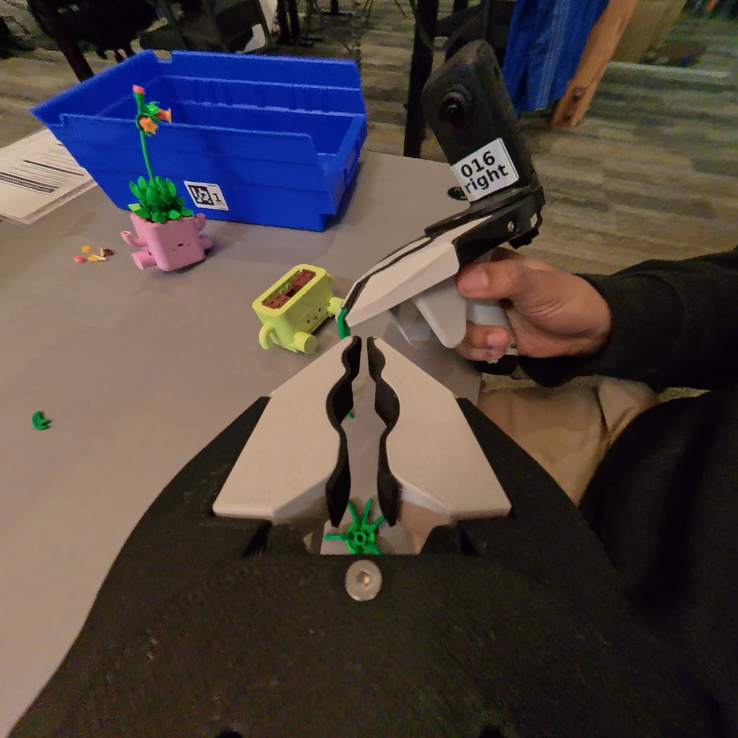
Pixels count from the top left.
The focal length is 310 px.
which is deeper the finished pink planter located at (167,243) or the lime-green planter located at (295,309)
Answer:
finished pink planter
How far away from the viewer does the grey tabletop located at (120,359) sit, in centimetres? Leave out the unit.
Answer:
27
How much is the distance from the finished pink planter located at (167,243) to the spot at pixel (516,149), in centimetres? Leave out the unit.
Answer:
30
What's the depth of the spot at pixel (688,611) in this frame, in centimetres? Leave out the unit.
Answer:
14
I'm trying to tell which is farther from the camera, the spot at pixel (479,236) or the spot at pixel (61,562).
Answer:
spot at pixel (61,562)
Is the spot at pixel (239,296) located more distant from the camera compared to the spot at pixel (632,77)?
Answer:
nope
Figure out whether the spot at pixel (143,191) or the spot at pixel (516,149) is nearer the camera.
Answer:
spot at pixel (516,149)
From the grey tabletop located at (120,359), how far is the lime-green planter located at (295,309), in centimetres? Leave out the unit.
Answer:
16
